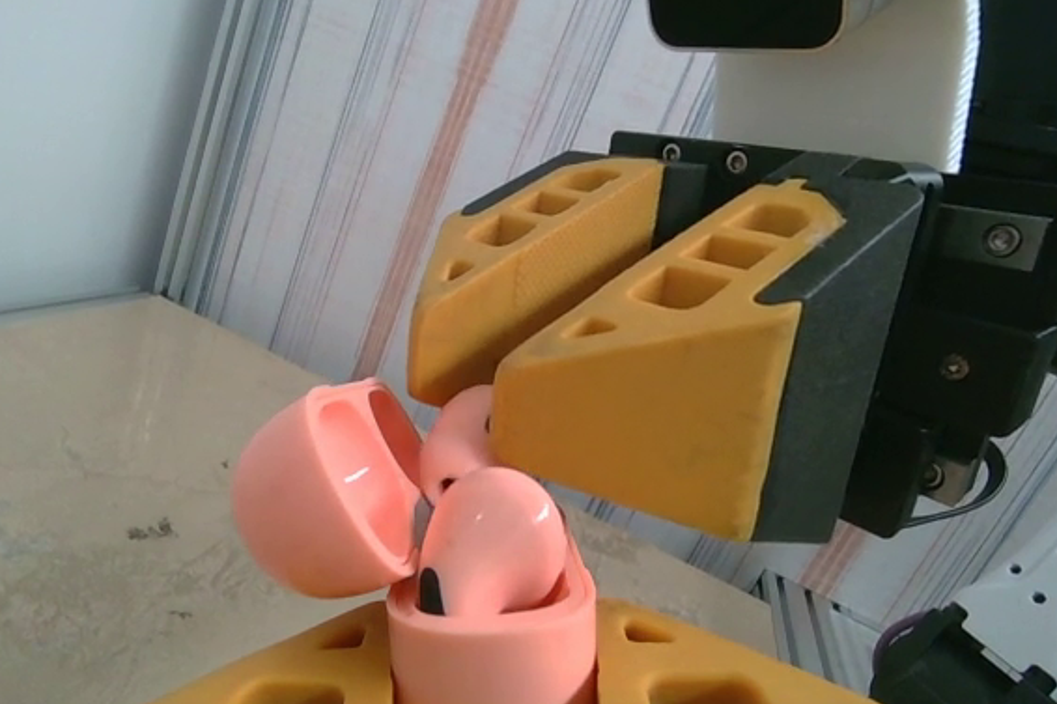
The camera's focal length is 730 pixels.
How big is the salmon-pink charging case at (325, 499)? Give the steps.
True size ≈ 2.3 cm
Edges: (325, 387), (325, 596)
Apparent size = 596 − 387 = 209 px
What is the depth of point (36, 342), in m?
0.616
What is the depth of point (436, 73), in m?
0.744
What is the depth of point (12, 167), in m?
0.675
